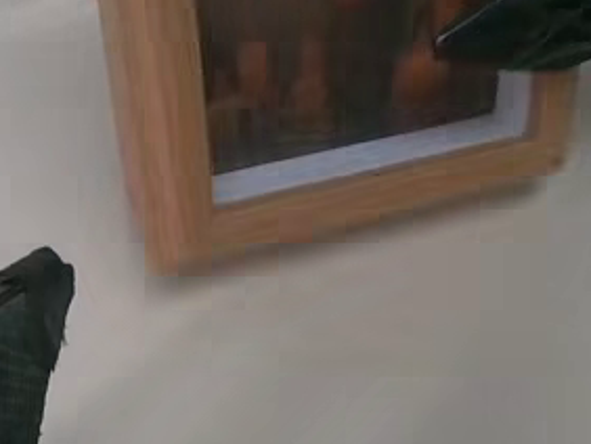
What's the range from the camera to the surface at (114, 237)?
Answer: 232 millimeters
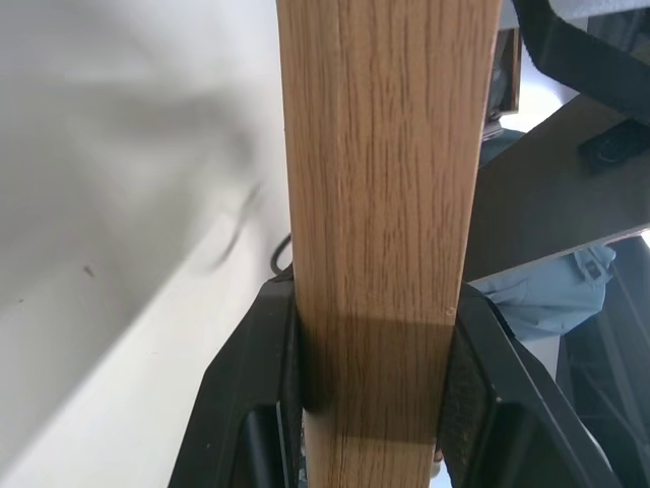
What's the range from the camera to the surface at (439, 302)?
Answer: 67 millimeters
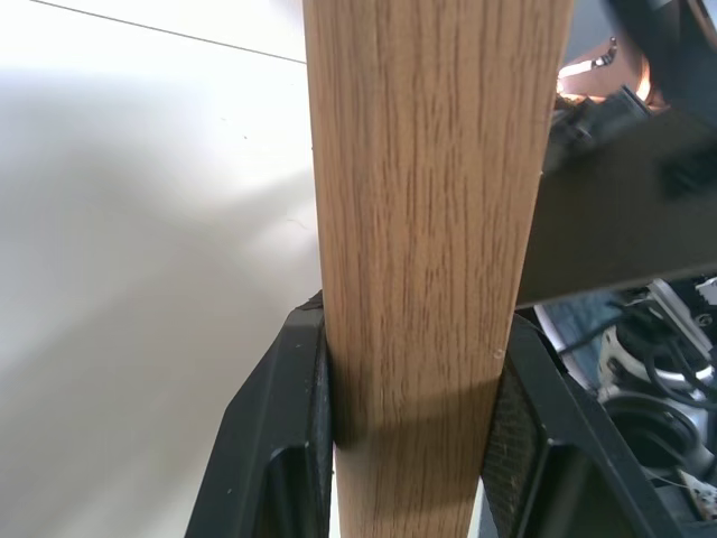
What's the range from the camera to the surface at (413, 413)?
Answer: 69 millimeters
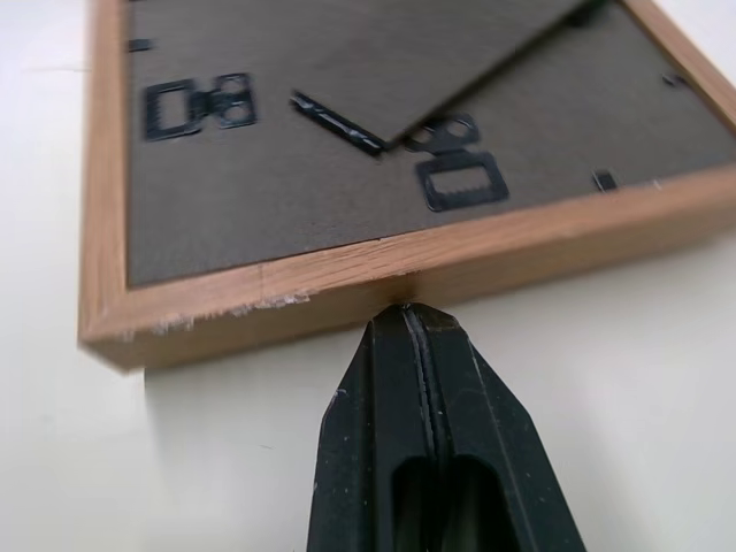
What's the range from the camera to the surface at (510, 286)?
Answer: 123 millimeters
